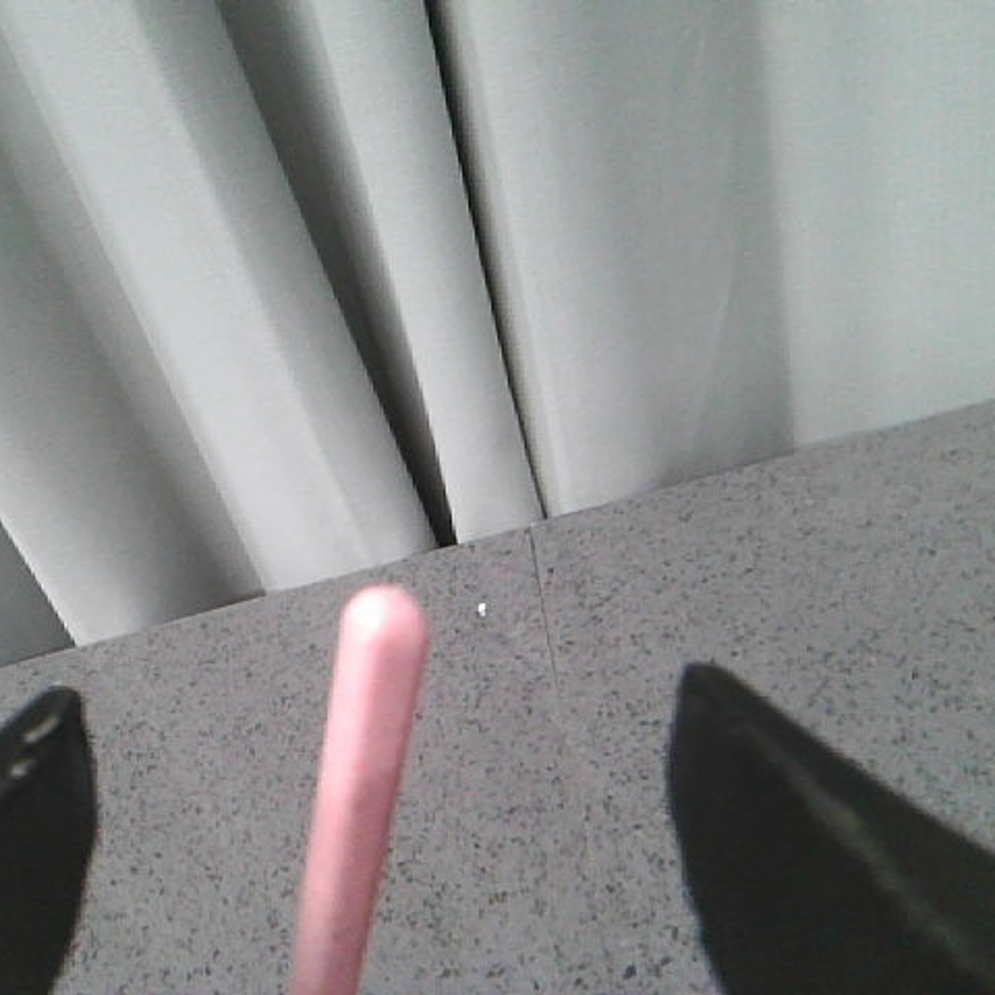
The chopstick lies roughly 1.7cm from the fingertips.
